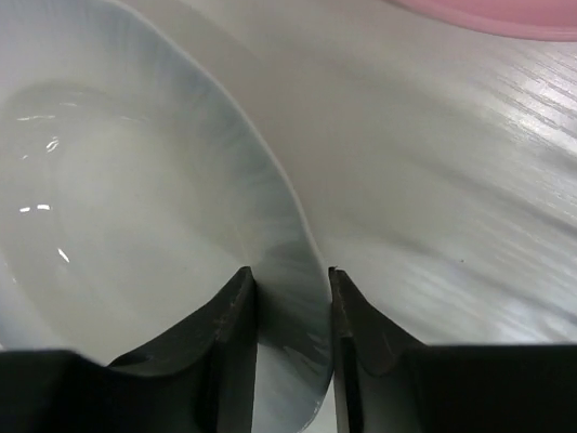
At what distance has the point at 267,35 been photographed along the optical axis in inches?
5.40

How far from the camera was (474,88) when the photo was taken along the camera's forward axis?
0.126m

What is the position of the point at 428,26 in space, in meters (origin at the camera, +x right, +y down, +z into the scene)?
(0.042, -0.056, 0.124)

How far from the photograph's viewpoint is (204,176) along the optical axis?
15.5 cm

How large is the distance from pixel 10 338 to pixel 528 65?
0.237 meters

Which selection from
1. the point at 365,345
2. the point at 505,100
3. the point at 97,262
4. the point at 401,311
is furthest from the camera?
the point at 97,262

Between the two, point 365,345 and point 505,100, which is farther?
point 505,100

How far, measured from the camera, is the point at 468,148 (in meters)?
0.133

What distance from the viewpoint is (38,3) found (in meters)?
0.136

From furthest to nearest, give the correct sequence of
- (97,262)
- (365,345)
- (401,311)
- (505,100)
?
(97,262)
(401,311)
(505,100)
(365,345)

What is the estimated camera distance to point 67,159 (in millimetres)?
167

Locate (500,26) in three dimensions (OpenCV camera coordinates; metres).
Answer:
(0.059, -0.053, 0.115)

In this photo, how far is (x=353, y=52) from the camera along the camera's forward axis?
132mm

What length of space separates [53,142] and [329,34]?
11.1cm

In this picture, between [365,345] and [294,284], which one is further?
[294,284]

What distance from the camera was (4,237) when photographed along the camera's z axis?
7.30 inches

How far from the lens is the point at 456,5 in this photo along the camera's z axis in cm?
11.7

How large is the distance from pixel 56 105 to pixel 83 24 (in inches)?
1.37

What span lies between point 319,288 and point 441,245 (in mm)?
48

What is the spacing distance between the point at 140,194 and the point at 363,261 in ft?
0.289

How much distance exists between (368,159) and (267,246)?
0.046m

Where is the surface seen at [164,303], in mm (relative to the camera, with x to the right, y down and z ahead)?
(-52, 37, 180)

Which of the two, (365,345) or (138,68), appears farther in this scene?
(138,68)
